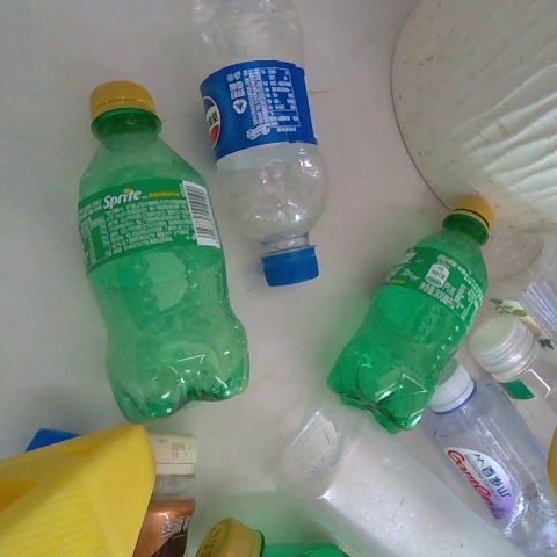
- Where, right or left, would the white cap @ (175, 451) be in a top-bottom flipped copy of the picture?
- Left.
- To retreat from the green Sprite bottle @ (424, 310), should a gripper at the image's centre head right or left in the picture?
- Left.
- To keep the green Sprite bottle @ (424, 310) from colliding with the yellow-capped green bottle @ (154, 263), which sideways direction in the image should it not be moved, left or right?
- Left.
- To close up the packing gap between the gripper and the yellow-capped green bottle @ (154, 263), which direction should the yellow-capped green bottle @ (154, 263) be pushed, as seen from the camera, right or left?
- Right.
